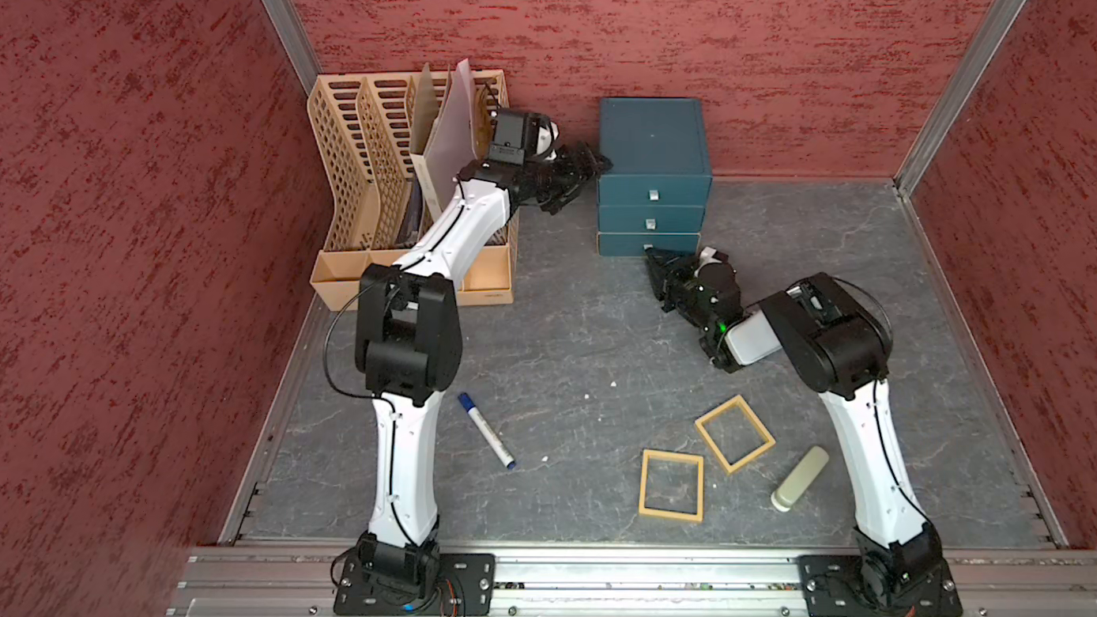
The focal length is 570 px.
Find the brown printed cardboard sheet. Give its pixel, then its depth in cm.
(423, 92), 98.7 cm
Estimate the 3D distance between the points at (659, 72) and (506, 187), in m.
0.480
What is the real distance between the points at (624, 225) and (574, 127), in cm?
26.7
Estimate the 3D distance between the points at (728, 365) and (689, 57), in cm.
54.4
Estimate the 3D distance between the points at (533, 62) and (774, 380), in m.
0.700
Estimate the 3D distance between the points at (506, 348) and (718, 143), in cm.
60.2
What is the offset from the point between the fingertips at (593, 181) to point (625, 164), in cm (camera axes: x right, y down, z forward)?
5.3, -2.6, -1.7
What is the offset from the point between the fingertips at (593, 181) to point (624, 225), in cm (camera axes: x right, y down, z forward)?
5.4, 7.4, 5.3
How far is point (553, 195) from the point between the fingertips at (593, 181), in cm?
11.5
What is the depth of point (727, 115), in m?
1.137
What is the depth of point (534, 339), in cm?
99.1
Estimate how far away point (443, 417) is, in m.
0.905
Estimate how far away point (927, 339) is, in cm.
100.0
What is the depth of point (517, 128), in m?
0.775
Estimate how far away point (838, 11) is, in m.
0.972
